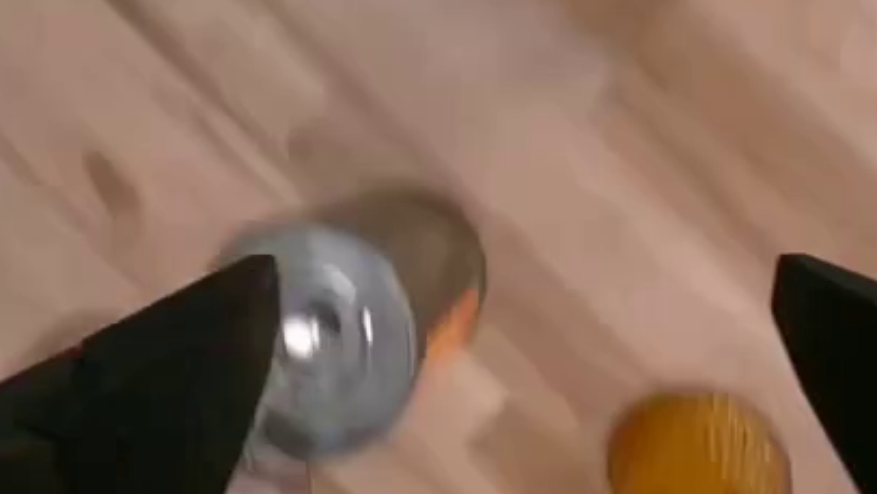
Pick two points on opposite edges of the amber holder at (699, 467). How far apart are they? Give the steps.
Actual size ~ 6.7 cm
Edge pixels: (606, 469), (789, 469)
Size in the image = 789 - 606 = 183 px
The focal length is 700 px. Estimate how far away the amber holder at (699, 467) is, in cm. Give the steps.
Depth = focal length * actual size / size in the image = 700 * 6.7 / 183 = 25.6 cm
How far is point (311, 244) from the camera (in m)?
0.206
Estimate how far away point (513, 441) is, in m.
0.288
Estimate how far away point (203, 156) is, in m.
0.316
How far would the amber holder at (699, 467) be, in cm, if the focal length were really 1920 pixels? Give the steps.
Depth = focal length * actual size / size in the image = 1920 * 6.7 / 183 = 70.3 cm
